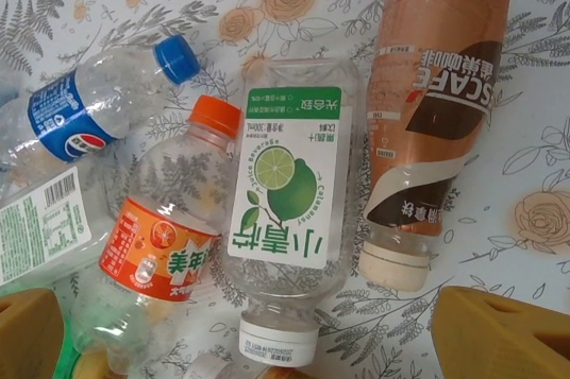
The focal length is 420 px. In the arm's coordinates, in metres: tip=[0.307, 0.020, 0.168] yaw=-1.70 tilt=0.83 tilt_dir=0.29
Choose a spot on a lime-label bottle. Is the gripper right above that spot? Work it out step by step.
Lime-label bottle: at (292, 211)
Going straight down, the gripper lands at: (360, 287)
Gap right in the image ≈ -0.023 m
Gap up in the image ≈ 0.038 m
Image right, in the arm's axes = (cos(yaw), sin(yaw)) = (cos(-1.70), sin(-1.70)) = (-0.129, -0.992)
Image up, in the arm's axes = (-sin(yaw), cos(yaw)) = (0.992, -0.129)
Move = gap right × image right + gap up × image up = -0.023 × (-0.129, -0.992) + 0.038 × (0.992, -0.129) = (0.041, 0.018) m
New position = tip + move = (0.307, 0.020) + (0.041, 0.018) = (0.348, 0.038) m
Length of the move = √(0.041² + 0.018²) = 0.045 m
Lined up (within 0.02 m)? 0.045 ≥ 0.02, so no
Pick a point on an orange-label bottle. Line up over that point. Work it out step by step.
Orange-label bottle: at (165, 243)
Going straight down, the gripper lands at: (360, 287)
Gap right in the image ≈ -0.090 m
Gap up in the image ≈ 0.025 m
Image right, in the arm's axes = (cos(yaw), sin(yaw)) = (cos(-1.70), sin(-1.70)) = (-0.129, -0.992)
Image up, in the arm's axes = (-sin(yaw), cos(yaw)) = (0.992, -0.129)
Move = gap right × image right + gap up × image up = -0.090 × (-0.129, -0.992) + 0.025 × (0.992, -0.129) = (0.036, 0.086) m
New position = tip + move = (0.307, 0.020) + (0.036, 0.086) = (0.343, 0.106) m
Length of the move = √(0.036² + 0.086²) = 0.093 m
Lined up before the move (within 0.02 m)? 0.093 ≥ 0.02, so no
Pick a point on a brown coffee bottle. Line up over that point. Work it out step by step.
Brown coffee bottle: at (433, 82)
Going straight down, the gripper lands at: (360, 287)
Gap right in the image ≈ 0.048 m
Gap up in the image ≈ 0.088 m
Image right, in the arm's axes = (cos(yaw), sin(yaw)) = (cos(-1.70), sin(-1.70)) = (-0.129, -0.992)
Image up, in the arm's axes = (-sin(yaw), cos(yaw)) = (0.992, -0.129)
Move = gap right × image right + gap up × image up = 0.048 × (-0.129, -0.992) + 0.088 × (0.992, -0.129) = (0.081, -0.059) m
New position = tip + move = (0.307, 0.020) + (0.081, -0.059) = (0.388, -0.039) m
Length of the move = √(0.081² + (-0.059)²) = 0.100 m
Lined up before the move (within 0.02 m)? 0.100 ≥ 0.02, so no
